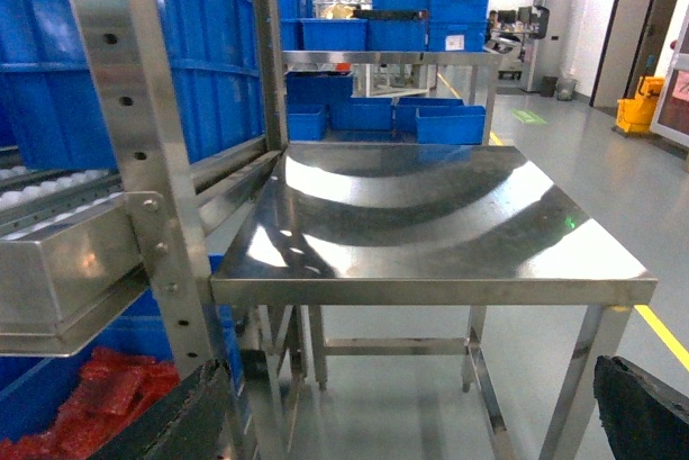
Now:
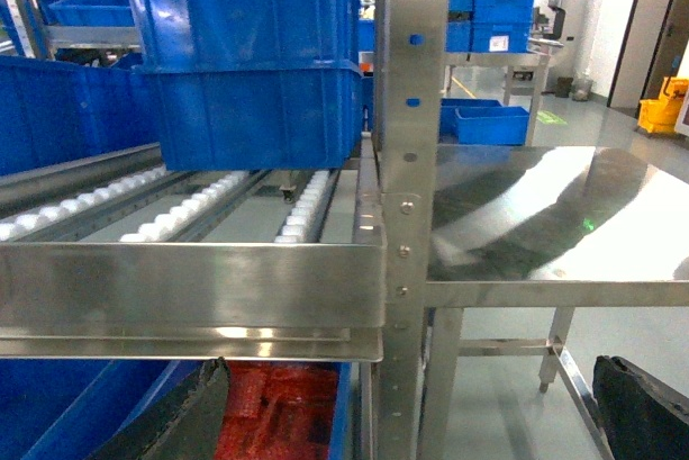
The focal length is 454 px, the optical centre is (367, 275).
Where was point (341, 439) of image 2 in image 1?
hidden
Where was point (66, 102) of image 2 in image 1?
out of view
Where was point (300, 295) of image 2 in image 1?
out of view
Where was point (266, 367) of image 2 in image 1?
[148, 364]
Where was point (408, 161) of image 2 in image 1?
[139, 160]
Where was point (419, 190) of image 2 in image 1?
[158, 189]
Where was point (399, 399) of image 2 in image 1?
hidden
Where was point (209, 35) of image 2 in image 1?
[50, 34]
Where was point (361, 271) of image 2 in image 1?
[22, 267]
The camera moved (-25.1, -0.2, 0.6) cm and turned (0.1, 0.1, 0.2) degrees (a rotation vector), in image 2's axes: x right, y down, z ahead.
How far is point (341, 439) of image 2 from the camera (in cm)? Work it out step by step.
In image 1: hidden, so can't triangulate
Depth: about 68.3 cm
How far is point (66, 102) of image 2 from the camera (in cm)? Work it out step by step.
In image 1: out of view, so can't triangulate
Depth: about 74.0 cm
